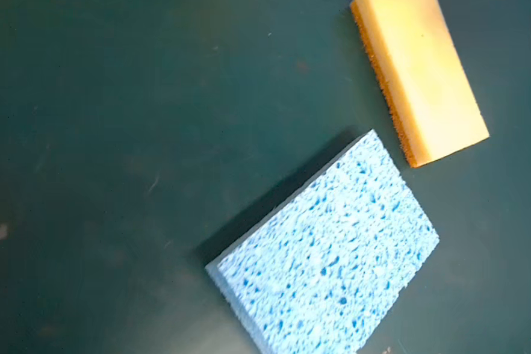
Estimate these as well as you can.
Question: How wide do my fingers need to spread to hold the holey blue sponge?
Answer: approximately 78 millimeters

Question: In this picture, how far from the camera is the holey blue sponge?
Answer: approximately 198 millimeters

